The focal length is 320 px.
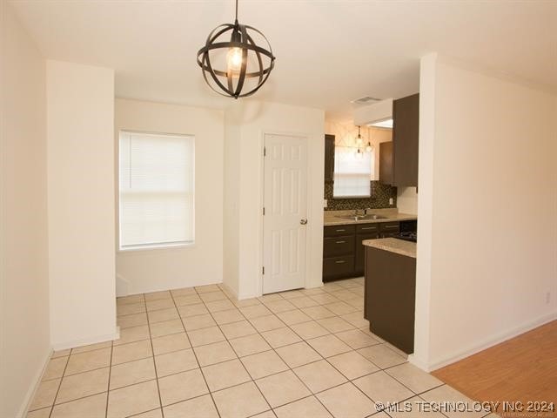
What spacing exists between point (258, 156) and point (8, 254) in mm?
2681

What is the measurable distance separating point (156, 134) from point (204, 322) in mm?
2442

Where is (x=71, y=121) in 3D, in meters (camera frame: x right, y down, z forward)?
(-1.78, -0.75, 2.77)

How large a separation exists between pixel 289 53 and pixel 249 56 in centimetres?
32

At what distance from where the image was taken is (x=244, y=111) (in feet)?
13.0

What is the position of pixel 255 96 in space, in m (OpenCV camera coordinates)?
(-0.27, -1.30, 3.70)

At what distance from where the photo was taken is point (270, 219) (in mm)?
4156

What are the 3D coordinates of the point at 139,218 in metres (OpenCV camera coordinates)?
(-1.81, 0.12, 4.17)

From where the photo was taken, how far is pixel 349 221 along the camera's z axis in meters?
4.82

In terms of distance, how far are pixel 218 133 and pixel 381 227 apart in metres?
2.88

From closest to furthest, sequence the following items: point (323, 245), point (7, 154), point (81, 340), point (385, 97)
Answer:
point (7, 154)
point (81, 340)
point (385, 97)
point (323, 245)

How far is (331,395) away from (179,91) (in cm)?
330

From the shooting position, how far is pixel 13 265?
1.93 metres

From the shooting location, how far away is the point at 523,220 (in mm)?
3158

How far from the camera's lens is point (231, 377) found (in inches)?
95.0

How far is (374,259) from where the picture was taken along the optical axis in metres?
3.06

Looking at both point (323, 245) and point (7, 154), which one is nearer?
point (7, 154)

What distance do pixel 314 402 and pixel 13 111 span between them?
265cm

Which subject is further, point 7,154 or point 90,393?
point 90,393

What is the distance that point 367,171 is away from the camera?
578cm

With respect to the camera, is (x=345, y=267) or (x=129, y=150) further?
(x=345, y=267)

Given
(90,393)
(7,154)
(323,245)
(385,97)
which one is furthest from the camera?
(323,245)

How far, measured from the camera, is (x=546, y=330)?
326 centimetres
